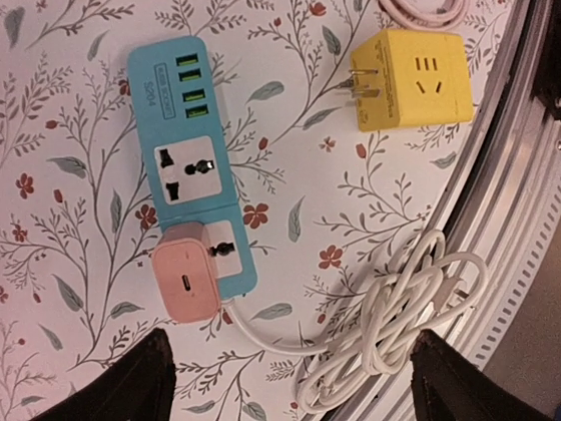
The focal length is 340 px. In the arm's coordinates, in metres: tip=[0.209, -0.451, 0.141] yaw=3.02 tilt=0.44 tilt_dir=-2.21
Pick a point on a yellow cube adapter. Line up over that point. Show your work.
Yellow cube adapter: at (411, 79)
Spot straight below the gripper: (251, 255)
Offset right in the picture ~ 0.088 m
Offset up in the picture ~ 0.103 m
Picture right, in the arm's axes = (cos(yaw), sin(yaw)) = (cos(3.02), sin(3.02)) = (-0.993, 0.121)
Picture up, in the arm's axes = (-sin(yaw), cos(yaw)) = (-0.121, -0.993)
Move = offset right * picture right + offset up * picture up = 0.088 * (-0.993, 0.121) + 0.103 * (-0.121, -0.993) = (-0.100, -0.092) m
Target = tip + move = (0.209, -0.451) + (-0.100, -0.092) = (0.109, -0.543) m
Distance to move = sqrt((-0.100)**2 + (-0.092)**2) = 0.136 m
Lined up before the move (within 0.02 m)? 0.136 >= 0.02, so no
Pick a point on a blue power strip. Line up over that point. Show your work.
Blue power strip: at (186, 160)
Spot straight below the gripper: (251, 255)
Offset right in the picture ~ -0.036 m
Offset up in the picture ~ 0.056 m
Picture right, in the arm's axes = (cos(yaw), sin(yaw)) = (cos(3.02), sin(3.02)) = (-0.993, 0.121)
Picture up, in the arm's axes = (-sin(yaw), cos(yaw)) = (-0.121, -0.993)
Move = offset right * picture right + offset up * picture up = -0.036 * (-0.993, 0.121) + 0.056 * (-0.121, -0.993) = (0.029, -0.060) m
Target = tip + move = (0.209, -0.451) + (0.029, -0.060) = (0.238, -0.511) m
Distance to move = sqrt(0.029**2 + (-0.060)**2) = 0.067 m
Lined up before the move (within 0.02 m)? 0.067 >= 0.02, so no
